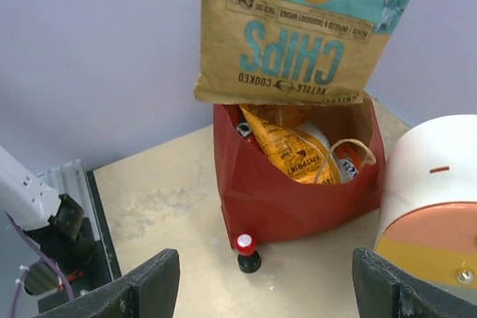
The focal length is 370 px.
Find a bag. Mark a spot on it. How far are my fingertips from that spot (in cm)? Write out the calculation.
Where the fingertips would meet: pixel (265, 253), depth ≈ 15.0 cm
Bag: pixel (284, 43), depth ≈ 39.7 cm
Forward = object depth − fingertip depth = 39.7 − 15.0 = 24.7 cm
Right of the fingertips ≈ 1.8 cm
Down from the fingertips ≈ -19.9 cm
Straight-line distance = √(forward² + right² + down²) = √(24.7² + 1.8² + (-19.9)²) = 31.8 cm
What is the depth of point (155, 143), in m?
0.946
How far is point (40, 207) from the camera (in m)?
0.560
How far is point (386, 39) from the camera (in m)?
0.393
